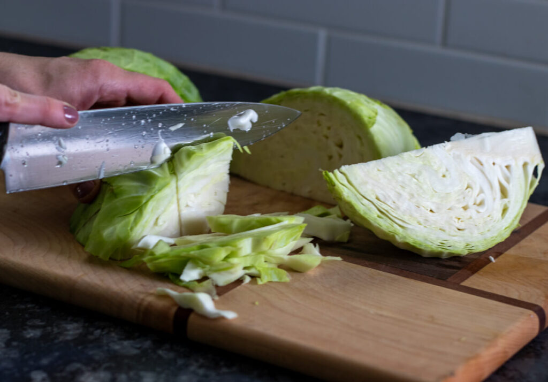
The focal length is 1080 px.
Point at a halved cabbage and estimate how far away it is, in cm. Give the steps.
Location: (443, 193)
Opposite edges: (342, 209), (539, 176)
Span in the image = sqrt((539 - 342)**2 + (209 - 176)**2) = 200 px
Actual span ~ 15.0 cm
Distance from the camera = focal length * actual span / span in the image = 1080 * 15.0 / 200 = 81.0 cm
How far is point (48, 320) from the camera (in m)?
0.717
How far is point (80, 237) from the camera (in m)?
0.796
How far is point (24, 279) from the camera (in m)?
0.742
